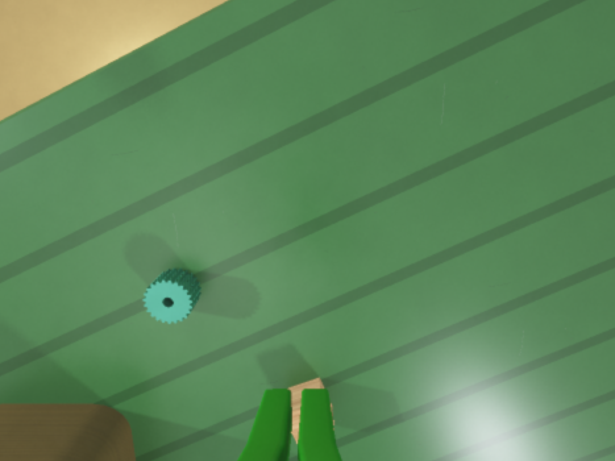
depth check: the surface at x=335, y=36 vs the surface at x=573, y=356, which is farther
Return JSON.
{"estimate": "surface at x=573, y=356"}
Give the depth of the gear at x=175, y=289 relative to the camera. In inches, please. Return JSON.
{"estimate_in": 8.1}
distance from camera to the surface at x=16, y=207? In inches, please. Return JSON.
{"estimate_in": 8.5}
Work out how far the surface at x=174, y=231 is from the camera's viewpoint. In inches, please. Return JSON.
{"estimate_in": 8.6}
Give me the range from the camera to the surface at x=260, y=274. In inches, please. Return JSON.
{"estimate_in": 8.8}
